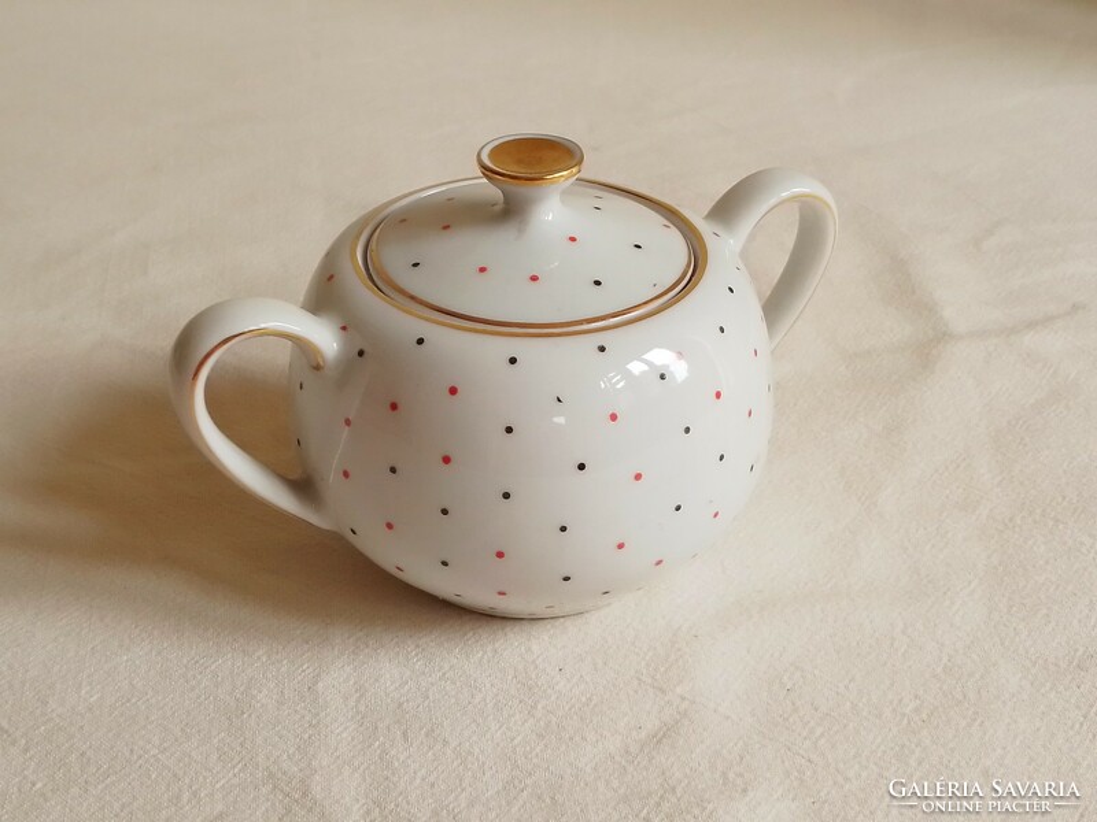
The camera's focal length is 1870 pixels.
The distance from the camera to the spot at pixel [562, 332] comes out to 42.9 cm.
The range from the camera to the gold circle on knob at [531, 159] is 44.8 cm.
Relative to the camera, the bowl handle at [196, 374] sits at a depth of 43.2 cm.
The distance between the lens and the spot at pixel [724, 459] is 45.0 cm.
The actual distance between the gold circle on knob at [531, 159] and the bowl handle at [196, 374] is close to 9.4 cm.
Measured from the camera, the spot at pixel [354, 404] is 43.9 cm away.
